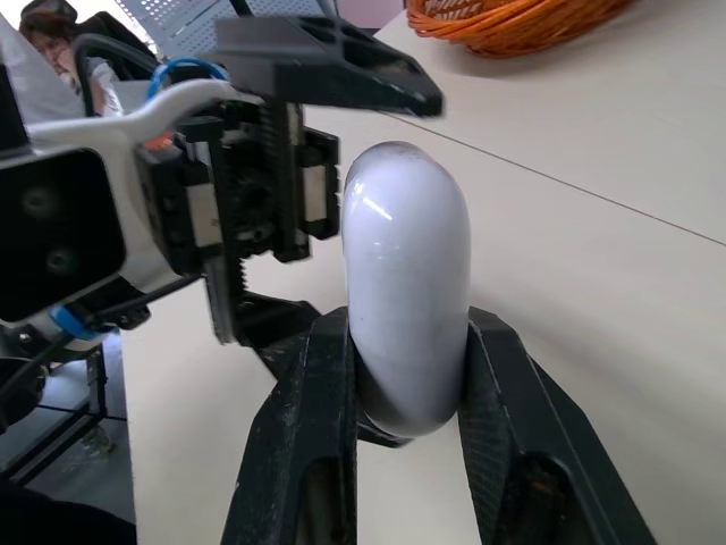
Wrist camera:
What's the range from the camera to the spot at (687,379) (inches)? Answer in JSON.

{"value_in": 7.9}

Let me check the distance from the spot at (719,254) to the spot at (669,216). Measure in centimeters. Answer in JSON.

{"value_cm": 3.8}

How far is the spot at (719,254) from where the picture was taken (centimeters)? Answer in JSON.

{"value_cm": 23.0}

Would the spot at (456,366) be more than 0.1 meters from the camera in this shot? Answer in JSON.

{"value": false}

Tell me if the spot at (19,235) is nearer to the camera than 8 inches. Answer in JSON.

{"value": true}

